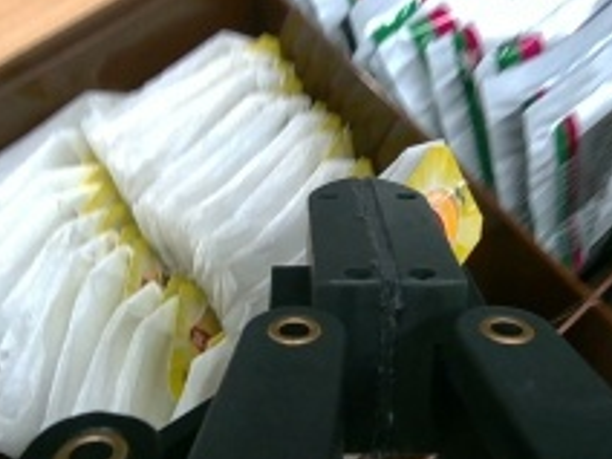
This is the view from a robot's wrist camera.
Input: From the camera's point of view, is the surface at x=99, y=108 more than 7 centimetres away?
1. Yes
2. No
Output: 1
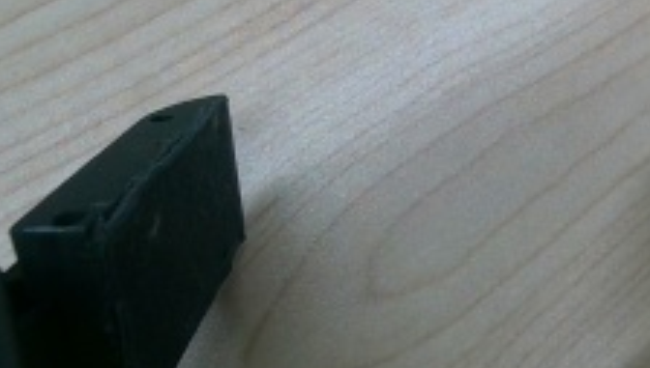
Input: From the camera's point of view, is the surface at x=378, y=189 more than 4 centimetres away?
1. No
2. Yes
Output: 2
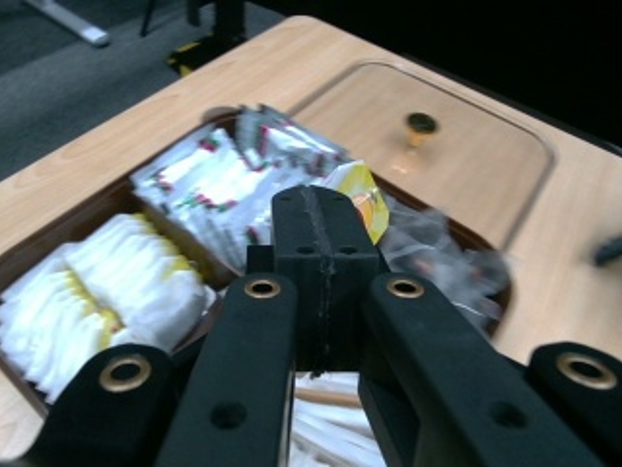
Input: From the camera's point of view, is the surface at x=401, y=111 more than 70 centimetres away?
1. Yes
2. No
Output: 2
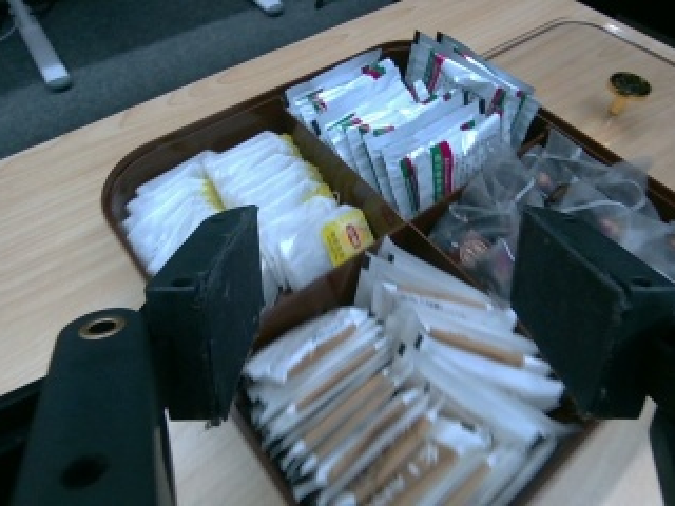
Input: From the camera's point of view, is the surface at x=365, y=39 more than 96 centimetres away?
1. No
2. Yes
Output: 1
